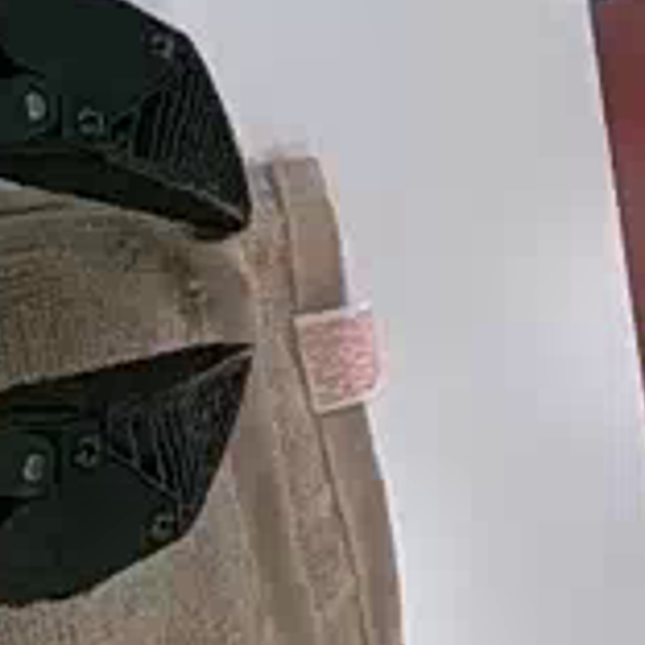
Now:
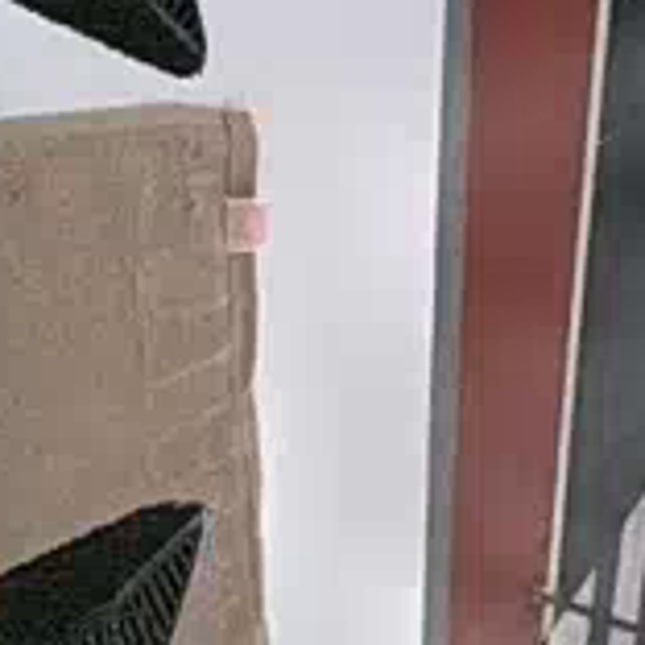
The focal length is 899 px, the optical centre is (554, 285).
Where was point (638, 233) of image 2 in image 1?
out of view
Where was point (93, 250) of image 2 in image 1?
hidden
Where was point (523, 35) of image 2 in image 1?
[639, 114]
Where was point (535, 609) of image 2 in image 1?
out of view
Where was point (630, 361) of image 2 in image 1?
out of view
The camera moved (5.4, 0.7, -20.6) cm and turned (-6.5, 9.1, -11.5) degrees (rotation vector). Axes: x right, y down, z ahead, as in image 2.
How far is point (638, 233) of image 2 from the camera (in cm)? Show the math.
In image 1: out of view, so can't triangulate
Depth by eye ≈ 386.1 cm
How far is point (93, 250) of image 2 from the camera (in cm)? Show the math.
In image 1: hidden, so can't triangulate
Depth by eye ≈ 36.8 cm
